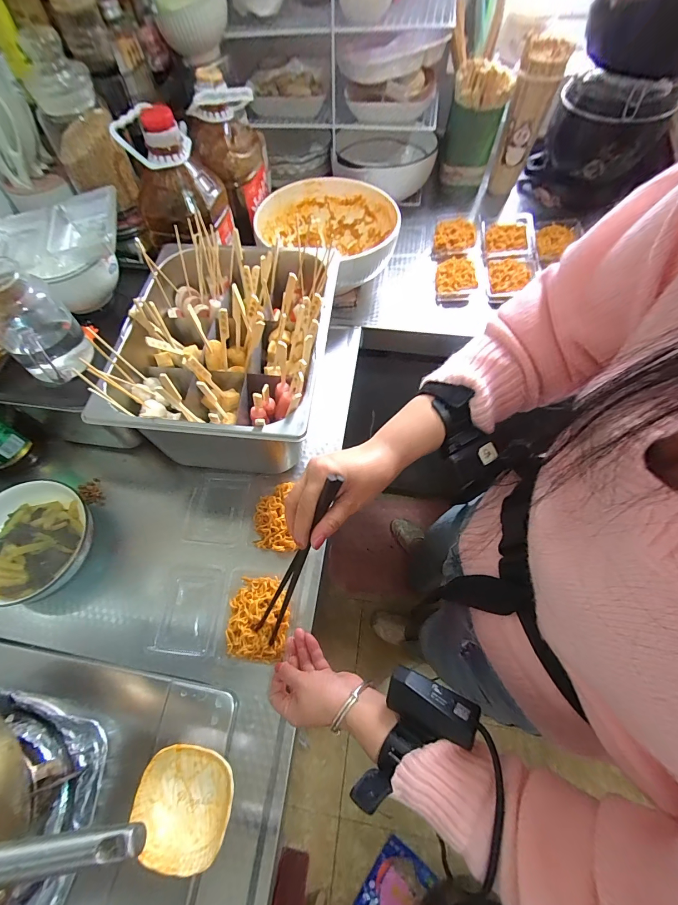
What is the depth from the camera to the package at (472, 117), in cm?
70.7
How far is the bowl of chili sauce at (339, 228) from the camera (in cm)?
64.0
